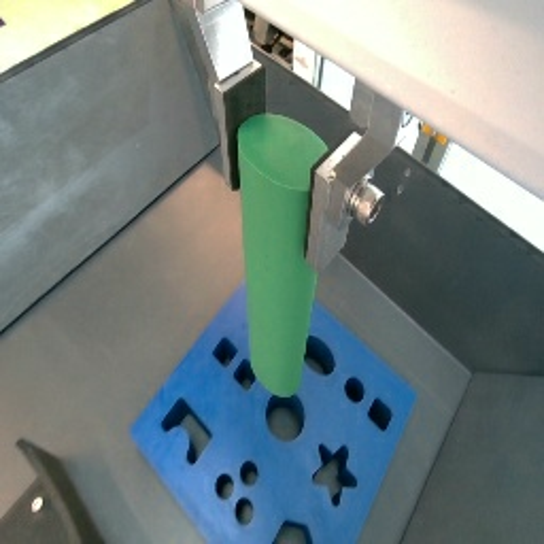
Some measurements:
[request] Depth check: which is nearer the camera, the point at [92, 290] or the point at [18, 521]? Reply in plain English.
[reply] It looks like the point at [18, 521] is nearer.
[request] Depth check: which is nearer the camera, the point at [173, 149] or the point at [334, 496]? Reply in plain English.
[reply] It looks like the point at [334, 496] is nearer.
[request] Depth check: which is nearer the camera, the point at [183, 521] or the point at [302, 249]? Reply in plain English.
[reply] It looks like the point at [302, 249] is nearer.
